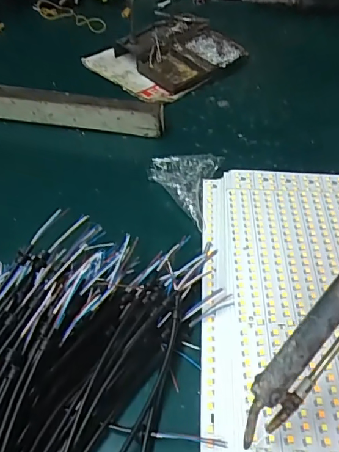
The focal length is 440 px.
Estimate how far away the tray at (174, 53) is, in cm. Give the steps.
Opposite edges: (82, 62), (247, 53)
Real size ≈ 18.7 cm
Size in the image = √((247 - 82)² + (62 - 53)²) = 165 px
Depth = focal length × real size / size in the image = 440 × 18.7 / 165 = 49.9 cm
